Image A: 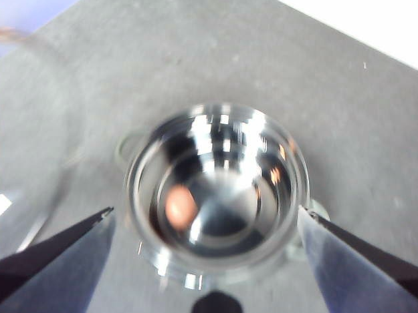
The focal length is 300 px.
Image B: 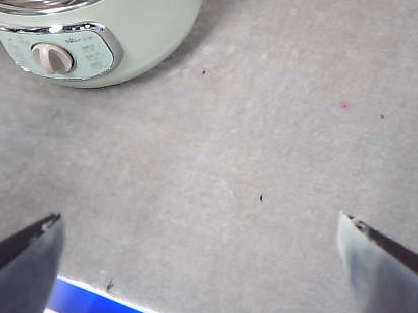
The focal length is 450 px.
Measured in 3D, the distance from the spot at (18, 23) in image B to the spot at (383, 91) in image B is 36.0 cm.
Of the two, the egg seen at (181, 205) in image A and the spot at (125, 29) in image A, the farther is the spot at (125, 29) in image A.
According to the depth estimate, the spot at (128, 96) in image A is 61.0 cm from the camera.
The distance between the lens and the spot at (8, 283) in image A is 6.8 cm.
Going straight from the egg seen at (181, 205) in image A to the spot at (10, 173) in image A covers 34.4 cm.
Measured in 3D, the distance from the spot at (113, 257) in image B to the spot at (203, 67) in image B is 22.7 cm.
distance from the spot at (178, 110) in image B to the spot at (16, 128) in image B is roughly 18.5 cm
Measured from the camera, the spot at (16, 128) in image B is 51.2 cm away.
